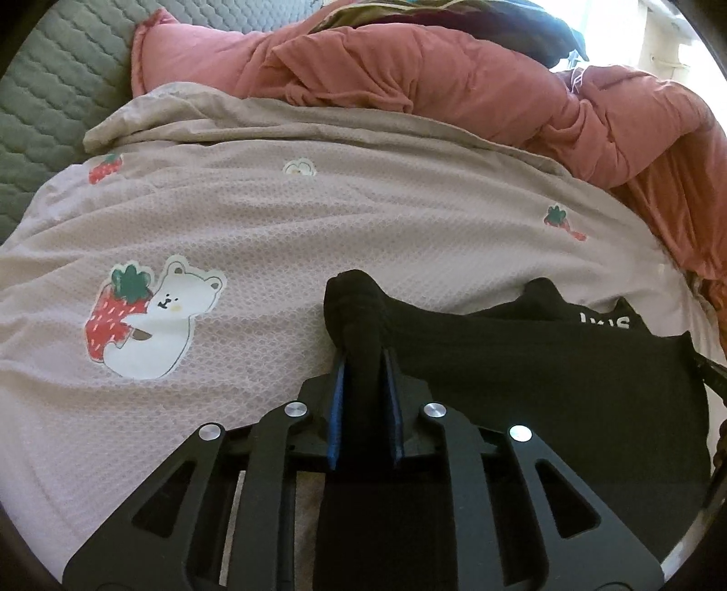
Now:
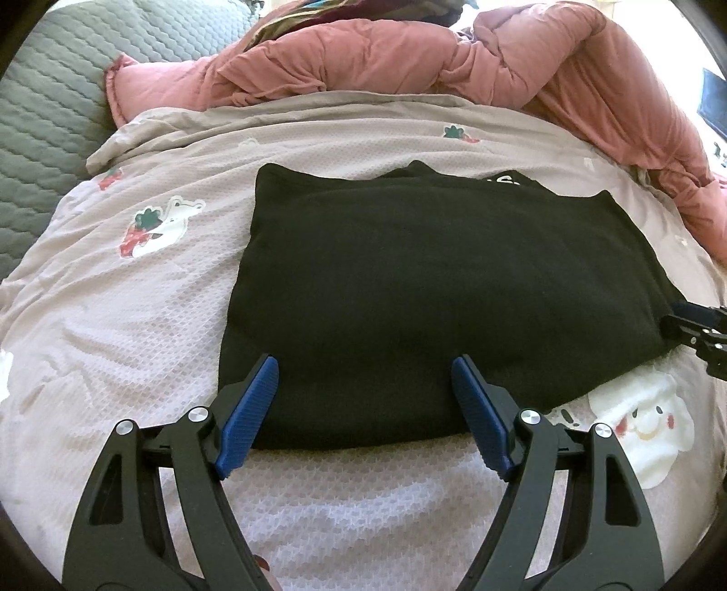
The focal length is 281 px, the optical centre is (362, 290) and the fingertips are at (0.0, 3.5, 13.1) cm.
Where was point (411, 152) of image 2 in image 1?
[531, 251]
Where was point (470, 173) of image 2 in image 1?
[590, 299]
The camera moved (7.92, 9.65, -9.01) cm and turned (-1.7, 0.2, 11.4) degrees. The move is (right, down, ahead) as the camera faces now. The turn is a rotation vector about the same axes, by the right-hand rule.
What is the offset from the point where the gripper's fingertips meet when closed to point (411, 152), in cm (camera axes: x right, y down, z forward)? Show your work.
Match in image 1: (531, 251)
Lens distortion: too large to triangulate
Depth by eye: about 30.3 cm
Right of the camera: about 5.8 cm
Down from the camera: about -16.4 cm
From the fingertips = (right, down, depth) - fingertips = (5.8, -16.4, 30.3) - (0.0, 3.5, 13.1) = (5.8, -19.9, 17.2) cm
Is that point where the fingertips would close? no
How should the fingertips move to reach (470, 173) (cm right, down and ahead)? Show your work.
Match in image 1: (590, 299)
Lens distortion: too large to triangulate
Depth by eye: about 28.2 cm
Right of the camera: about 12.3 cm
Down from the camera: about -13.2 cm
From the fingertips = (right, down, depth) - fingertips = (12.3, -13.2, 28.2) - (0.0, 3.5, 13.1) = (12.3, -16.7, 15.1) cm
Is that point where the fingertips would close? no
